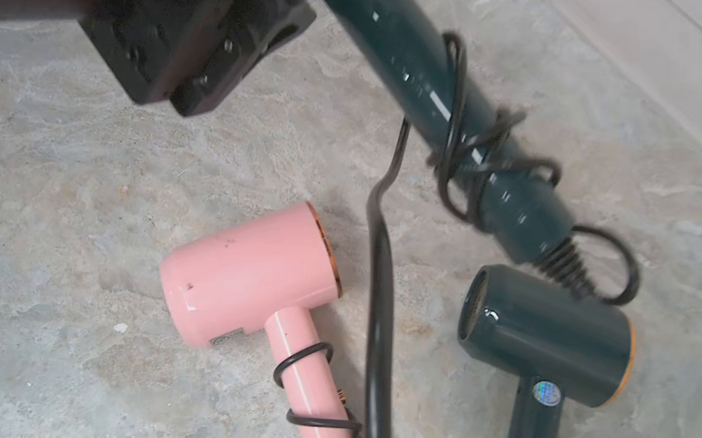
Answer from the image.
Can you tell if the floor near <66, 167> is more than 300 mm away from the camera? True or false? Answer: true
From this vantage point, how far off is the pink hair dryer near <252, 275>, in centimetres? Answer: 29.0 cm
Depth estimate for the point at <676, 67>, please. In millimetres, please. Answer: 463 mm
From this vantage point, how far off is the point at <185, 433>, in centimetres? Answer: 31.1 cm
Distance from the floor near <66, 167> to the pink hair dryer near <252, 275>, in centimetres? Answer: 22.2 cm
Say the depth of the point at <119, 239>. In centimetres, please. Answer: 36.7 cm
